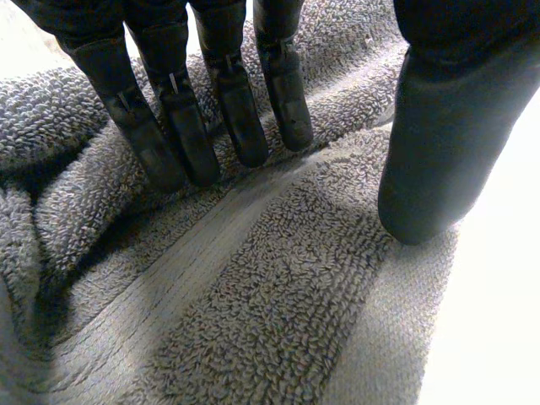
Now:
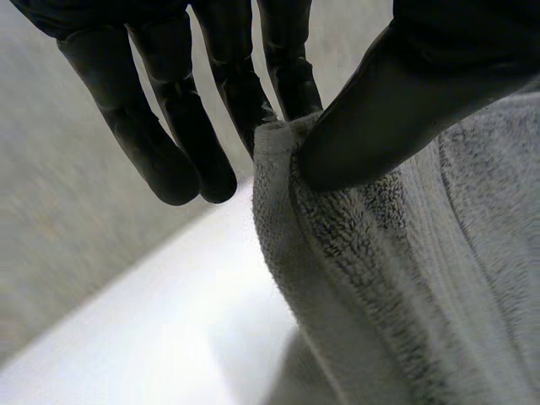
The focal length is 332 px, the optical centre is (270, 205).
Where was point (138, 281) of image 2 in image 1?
out of view
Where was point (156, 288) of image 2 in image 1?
out of view
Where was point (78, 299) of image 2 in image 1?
out of view
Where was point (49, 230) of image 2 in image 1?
out of view
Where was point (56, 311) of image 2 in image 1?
out of view
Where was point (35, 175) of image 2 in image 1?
out of view
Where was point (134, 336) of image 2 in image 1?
out of view
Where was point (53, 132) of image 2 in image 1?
out of view
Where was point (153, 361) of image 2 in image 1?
out of view
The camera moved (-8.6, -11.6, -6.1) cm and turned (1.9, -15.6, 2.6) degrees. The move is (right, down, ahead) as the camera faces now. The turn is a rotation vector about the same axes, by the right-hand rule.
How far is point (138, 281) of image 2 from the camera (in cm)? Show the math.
Same point in image 1: out of view, so can't triangulate
Estimated depth ~ 61.0 cm
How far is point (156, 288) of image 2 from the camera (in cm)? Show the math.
Same point in image 1: out of view, so can't triangulate
Estimated depth ~ 55.7 cm
